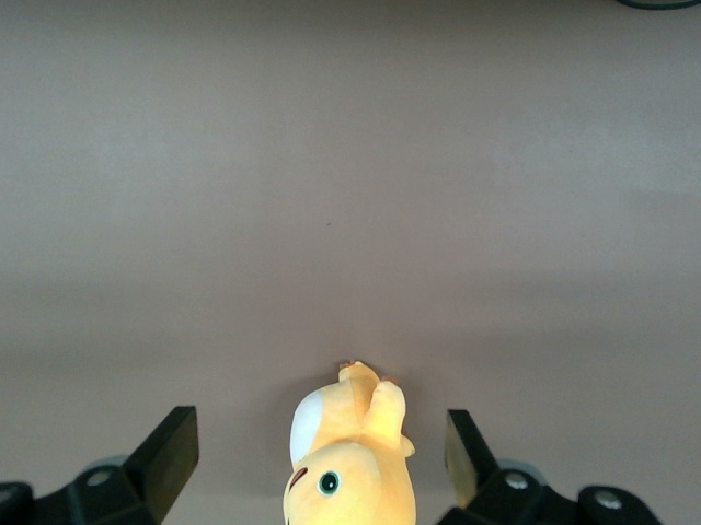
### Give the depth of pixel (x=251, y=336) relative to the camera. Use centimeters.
55 centimeters.

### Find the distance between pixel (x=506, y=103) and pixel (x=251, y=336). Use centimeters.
42 centimeters.

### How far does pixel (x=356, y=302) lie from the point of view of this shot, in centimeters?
54 centimeters.

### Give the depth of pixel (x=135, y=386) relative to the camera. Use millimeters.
559 millimeters.

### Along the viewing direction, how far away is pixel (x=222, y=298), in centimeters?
54 centimeters.

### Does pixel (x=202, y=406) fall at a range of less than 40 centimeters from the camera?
No.

